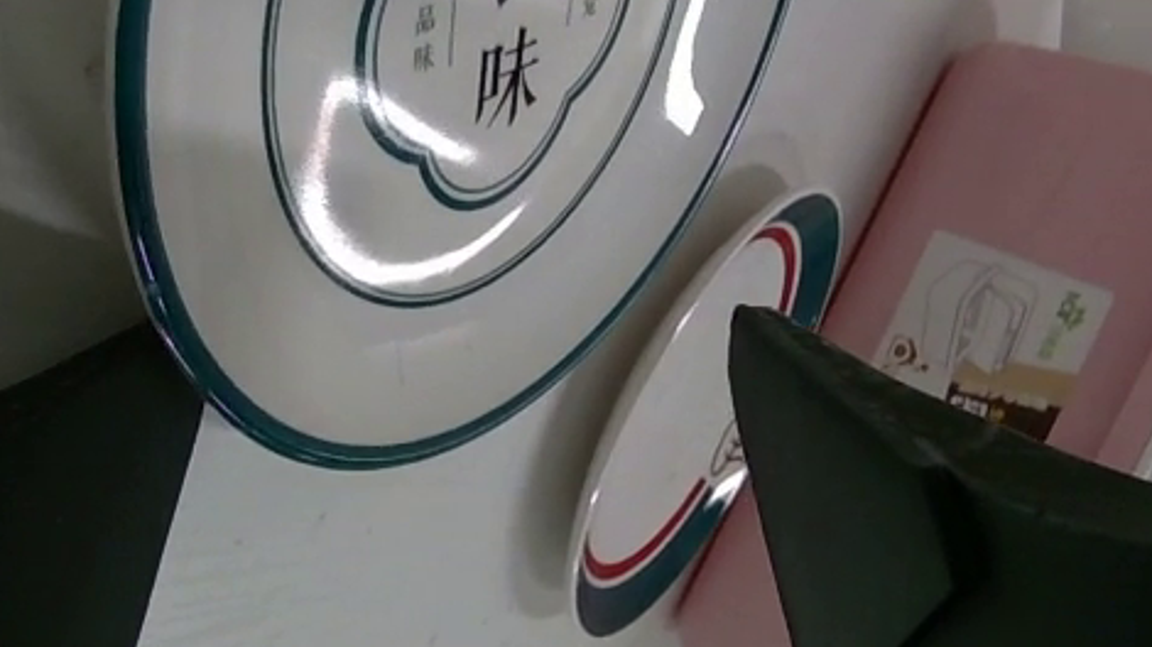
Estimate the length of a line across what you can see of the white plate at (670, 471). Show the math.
True size ≈ 16.7 cm
Edges: (591, 634), (795, 194)
Size in pixels = √((795 − 591)² + (634 − 194)²) = 485 px
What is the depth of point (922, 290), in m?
0.455
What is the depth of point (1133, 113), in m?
0.425
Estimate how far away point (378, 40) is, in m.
0.153
